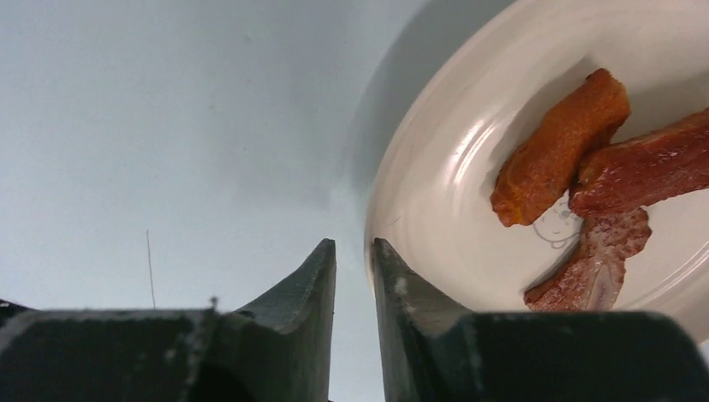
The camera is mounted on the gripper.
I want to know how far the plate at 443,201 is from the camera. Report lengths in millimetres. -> 161 mm
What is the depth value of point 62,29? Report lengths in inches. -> 5.0 in
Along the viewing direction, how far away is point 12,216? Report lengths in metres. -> 0.159 m
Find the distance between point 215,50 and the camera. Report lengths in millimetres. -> 132 mm
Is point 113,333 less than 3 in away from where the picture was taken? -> yep
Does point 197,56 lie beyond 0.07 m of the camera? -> yep
